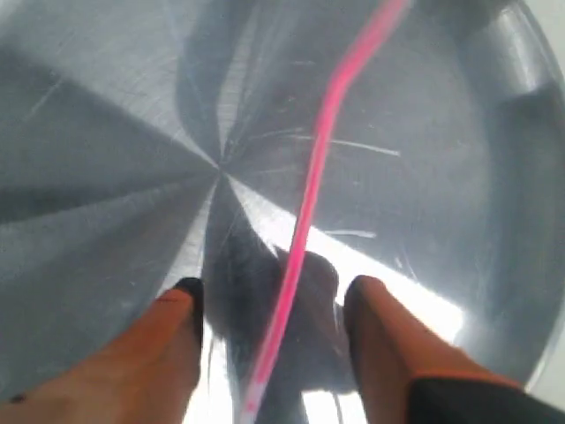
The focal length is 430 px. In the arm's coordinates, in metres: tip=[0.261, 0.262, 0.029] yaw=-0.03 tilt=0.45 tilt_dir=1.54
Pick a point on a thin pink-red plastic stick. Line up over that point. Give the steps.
Thin pink-red plastic stick: pixel (314, 176)
Going straight down, the gripper lands at: (277, 291)
Error right in the image ≈ 0.013 m
Error up in the image ≈ 0.042 m
Image right, in the arm's axes = (cos(yaw), sin(yaw)) = (cos(-0.03), sin(-0.03)) = (1.000, -0.030)
Image up, in the arm's axes = (-sin(yaw), cos(yaw)) = (0.030, 1.000)
Move = error right × image right + error up × image up = 0.013 × (1.000, -0.030) + 0.042 × (0.030, 1.000) = (0.014, 0.042) m
New position = tip + move = (0.261, 0.262) + (0.014, 0.042) = (0.275, 0.304) m
Length of the move = √(0.014² + 0.042²) = 0.044 m
Lined up before moving (within 0.02 m)? 0.044 ≥ 0.02, so no
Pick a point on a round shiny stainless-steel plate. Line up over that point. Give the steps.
Round shiny stainless-steel plate: pixel (107, 132)
Going straight down, the gripper lands at: (277, 291)
Error right in the image ≈ -0.062 m
Error up in the image ≈ 0.056 m
Image right, in the arm's axes = (cos(yaw), sin(yaw)) = (cos(-0.03), sin(-0.03)) = (1.000, -0.030)
Image up, in the arm's axes = (-sin(yaw), cos(yaw)) = (0.030, 1.000)
Move = error right × image right + error up × image up = -0.062 × (1.000, -0.030) + 0.056 × (0.030, 1.000) = (-0.060, 0.058) m
New position = tip + move = (0.261, 0.262) + (-0.060, 0.058) = (0.201, 0.320) m
Length of the move = √((-0.060)² + 0.058²) = 0.083 m
Lined up before moving (within 0.02 m)? 0.083 ≥ 0.02, so no
